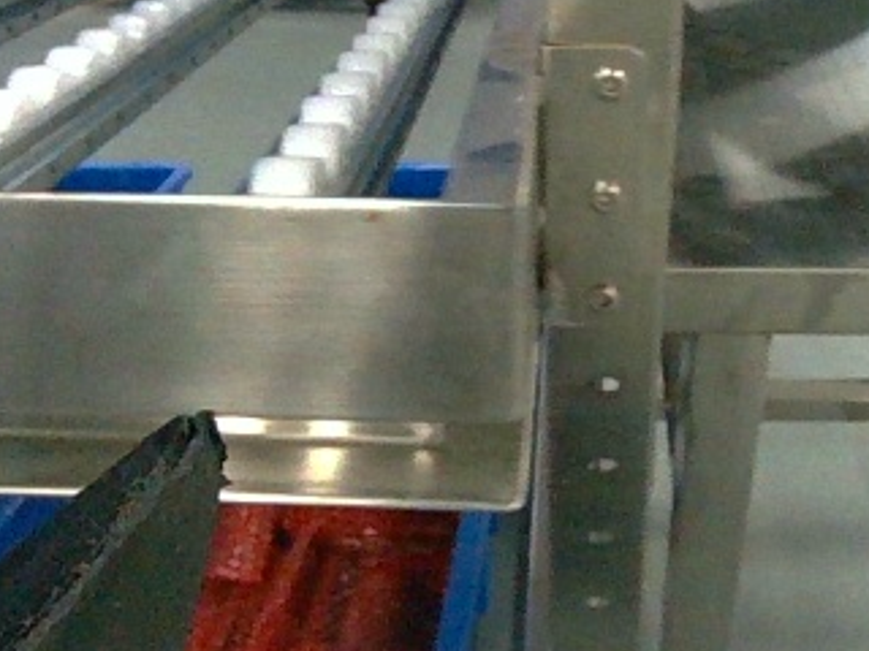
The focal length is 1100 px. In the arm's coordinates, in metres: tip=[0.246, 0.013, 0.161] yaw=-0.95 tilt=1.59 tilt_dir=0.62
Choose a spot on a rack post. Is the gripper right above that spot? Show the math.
Rack post: at (604, 343)
Where the gripper would land: below the picture
Offset right in the picture ≈ 0.011 m
Offset up in the picture ≈ 0.302 m
Picture right, in the arm's axes = (cos(yaw), sin(yaw)) = (cos(-0.95), sin(-0.95)) = (0.582, -0.813)
Picture up, in the arm's axes = (-sin(yaw), cos(yaw)) = (0.813, 0.582)
Move = offset right * picture right + offset up * picture up = 0.011 * (0.582, -0.813) + 0.302 * (0.813, 0.582) = (0.252, 0.167) m
Target = tip + move = (0.246, 0.013) + (0.252, 0.167) = (0.498, 0.180) m
Distance to move = sqrt(0.252^2 + 0.167^2) = 0.302 m
Lined up (within 0.02 m)? 0.302 >= 0.02, so no
